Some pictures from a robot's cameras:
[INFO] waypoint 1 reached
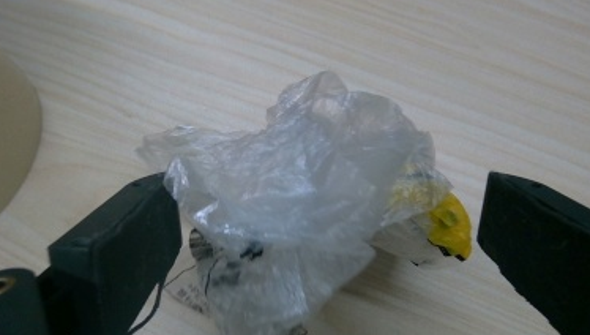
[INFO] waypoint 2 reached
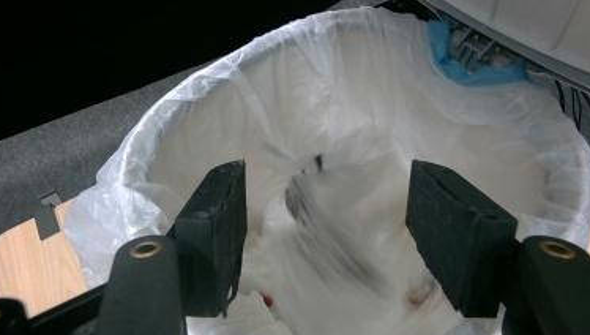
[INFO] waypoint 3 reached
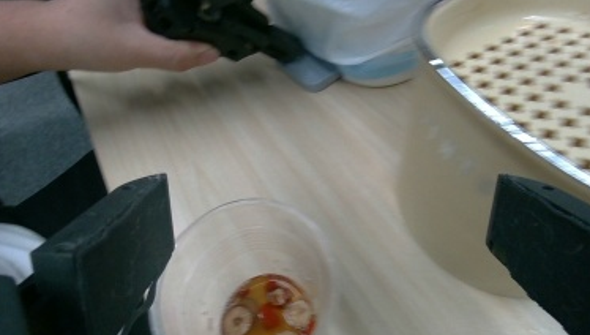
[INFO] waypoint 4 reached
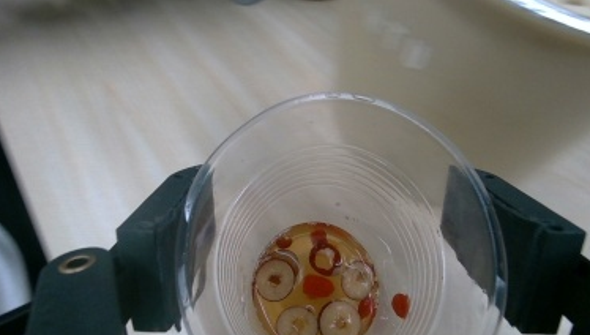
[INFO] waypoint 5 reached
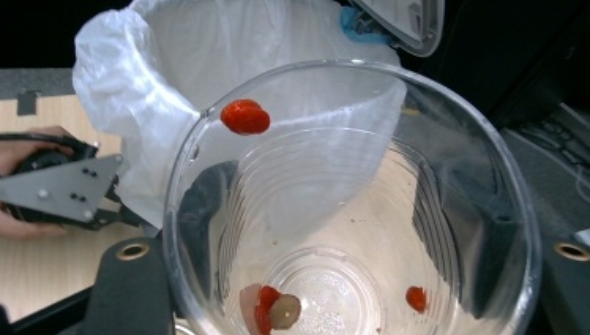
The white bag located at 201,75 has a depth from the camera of 365 mm.
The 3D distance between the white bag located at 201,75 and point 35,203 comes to 193 mm.
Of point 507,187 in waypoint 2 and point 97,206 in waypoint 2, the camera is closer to point 97,206 in waypoint 2.
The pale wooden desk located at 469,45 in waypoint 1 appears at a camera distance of 208 mm.
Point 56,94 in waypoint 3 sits 1275 mm from the camera.
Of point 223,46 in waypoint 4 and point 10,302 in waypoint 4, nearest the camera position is point 10,302 in waypoint 4.
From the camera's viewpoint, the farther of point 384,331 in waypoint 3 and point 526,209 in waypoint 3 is point 384,331 in waypoint 3.
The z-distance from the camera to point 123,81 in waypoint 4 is 239 mm.
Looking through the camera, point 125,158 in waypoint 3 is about 290 mm away.
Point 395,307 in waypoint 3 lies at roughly 210 mm from the camera.
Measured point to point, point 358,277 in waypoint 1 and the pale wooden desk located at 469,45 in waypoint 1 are 158 mm apart.
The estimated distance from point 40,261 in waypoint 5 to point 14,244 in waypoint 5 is 36 mm.
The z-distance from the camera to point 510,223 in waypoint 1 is 83 mm.
